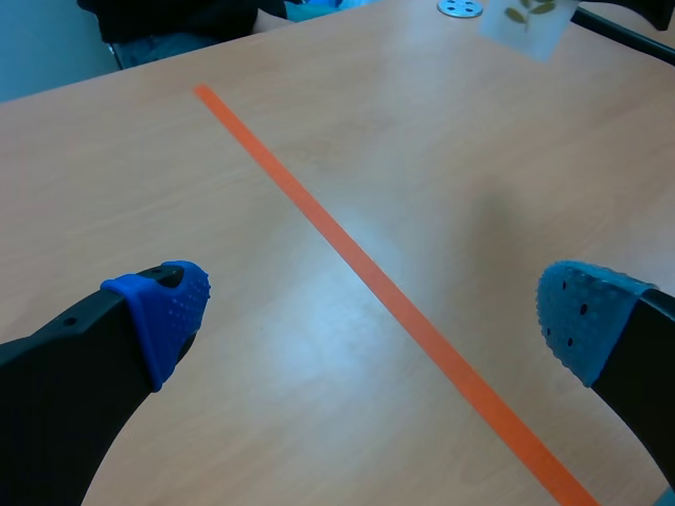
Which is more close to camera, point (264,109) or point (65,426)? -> Point (65,426) sits closer.
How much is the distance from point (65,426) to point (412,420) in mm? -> About 239 mm apart.
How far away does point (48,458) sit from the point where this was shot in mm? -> Around 64 mm.
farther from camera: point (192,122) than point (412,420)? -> Yep.
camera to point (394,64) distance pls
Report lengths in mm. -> Roughly 521 mm.
